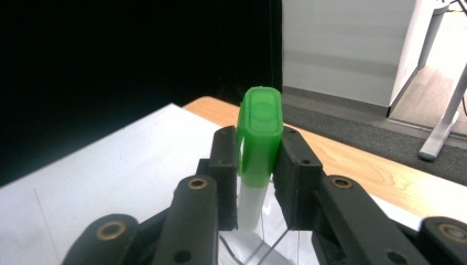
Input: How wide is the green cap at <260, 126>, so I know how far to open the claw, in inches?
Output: 0.7 inches.
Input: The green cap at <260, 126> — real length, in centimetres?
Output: 4.5 centimetres.
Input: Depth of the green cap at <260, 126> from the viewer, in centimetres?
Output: 9.0 centimetres.
